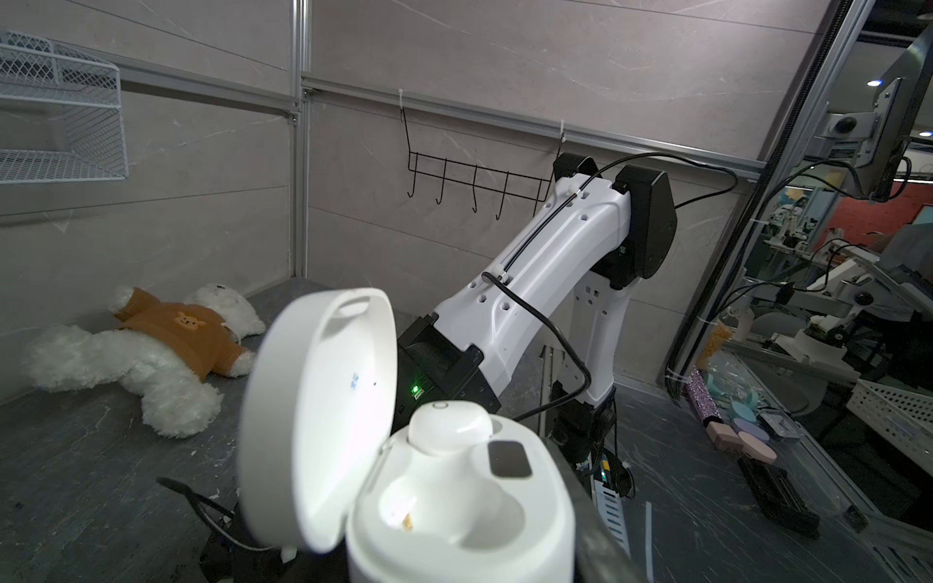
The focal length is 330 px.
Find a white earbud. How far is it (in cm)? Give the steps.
Location: (448, 426)
Opposite edges: (408, 429), (492, 426)
Span in the image = sqrt((492 - 408)^2 + (429 - 426)^2) = 84 px
True span: about 2.2 cm
Depth = focal length * true span / span in the image = 330 * 2.2 / 84 = 8.6 cm
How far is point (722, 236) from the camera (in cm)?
66.7
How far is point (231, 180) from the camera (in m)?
0.709
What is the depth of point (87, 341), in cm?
38.8
